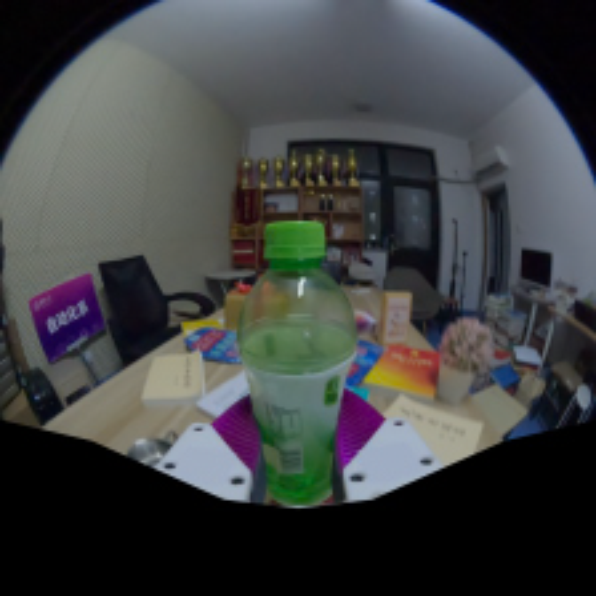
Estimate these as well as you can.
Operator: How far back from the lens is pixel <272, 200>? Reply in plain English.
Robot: Its depth is about 3.02 m.
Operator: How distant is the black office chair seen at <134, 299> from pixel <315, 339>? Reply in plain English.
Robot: Best guess: 1.54 m.
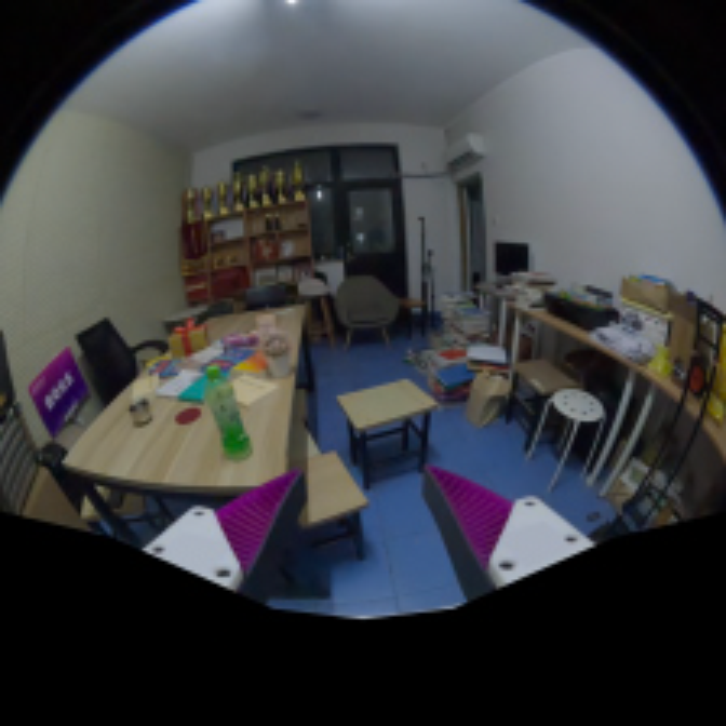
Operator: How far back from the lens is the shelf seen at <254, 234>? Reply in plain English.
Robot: Its depth is about 3.06 m.
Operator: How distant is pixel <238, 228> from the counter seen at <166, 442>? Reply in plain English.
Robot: Best guess: 3.33 m.
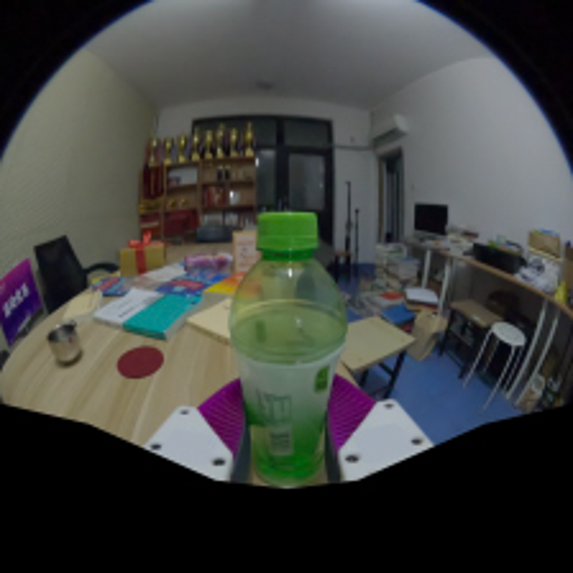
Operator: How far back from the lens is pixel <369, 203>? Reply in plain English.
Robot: Its depth is about 3.52 m.
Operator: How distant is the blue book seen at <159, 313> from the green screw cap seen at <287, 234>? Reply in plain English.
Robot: Best guess: 0.45 m.
